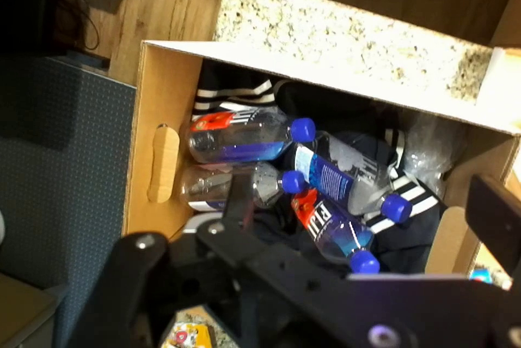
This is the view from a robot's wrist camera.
Q: If the blue cap @ 364,264 and the bottle @ 243,136 were both pushed leftward across the camera's view, which of the bottle @ 243,136 or the blue cap @ 364,264 would be in the lead?
A: the bottle
Q: Always grabbing the rightmost remaining item in view, which of the bottle @ 243,136 or the blue cap @ 364,264 gets picked second?
A: the bottle
